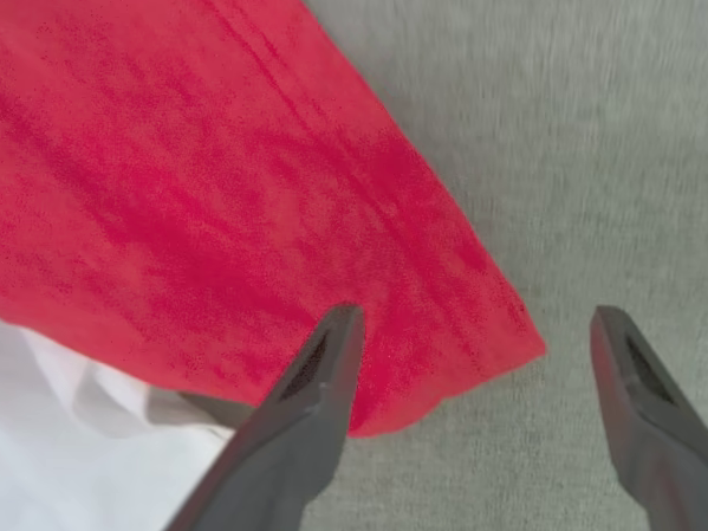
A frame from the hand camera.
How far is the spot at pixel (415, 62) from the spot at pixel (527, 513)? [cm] 12.4
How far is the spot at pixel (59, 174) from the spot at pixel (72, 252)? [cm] 1.8
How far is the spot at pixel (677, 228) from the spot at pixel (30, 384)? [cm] 16.0
